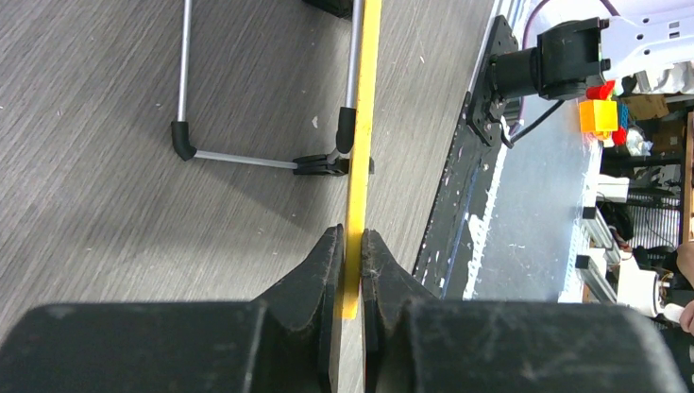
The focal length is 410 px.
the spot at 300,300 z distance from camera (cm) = 8.2
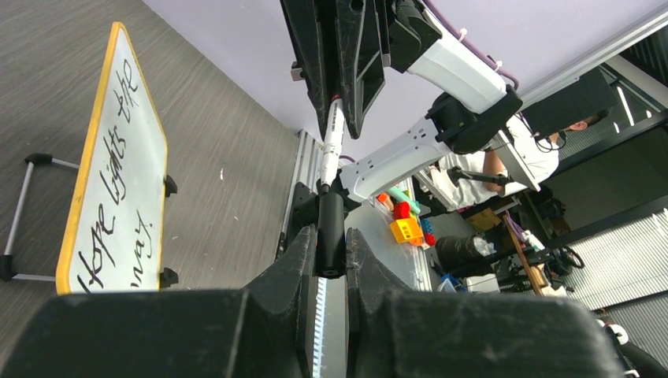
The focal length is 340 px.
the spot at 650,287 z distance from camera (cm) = 345.4
